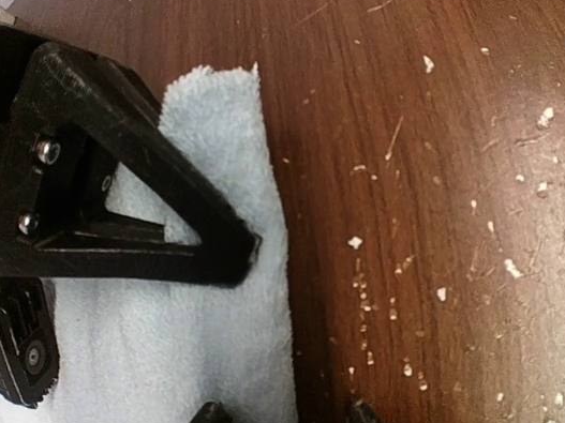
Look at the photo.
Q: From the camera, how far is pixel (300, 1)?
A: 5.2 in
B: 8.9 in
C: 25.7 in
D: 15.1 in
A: A: 5.2 in
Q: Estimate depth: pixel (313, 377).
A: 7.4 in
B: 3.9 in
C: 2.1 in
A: B: 3.9 in
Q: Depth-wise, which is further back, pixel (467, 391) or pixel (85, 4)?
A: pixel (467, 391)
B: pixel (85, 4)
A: B: pixel (85, 4)
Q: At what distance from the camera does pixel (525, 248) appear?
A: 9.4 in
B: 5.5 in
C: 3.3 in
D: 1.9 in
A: C: 3.3 in
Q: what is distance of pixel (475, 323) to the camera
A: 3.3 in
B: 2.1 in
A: A: 3.3 in
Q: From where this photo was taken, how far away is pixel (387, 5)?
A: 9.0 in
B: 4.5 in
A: B: 4.5 in
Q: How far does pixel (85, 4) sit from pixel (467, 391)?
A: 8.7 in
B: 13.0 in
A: B: 13.0 in
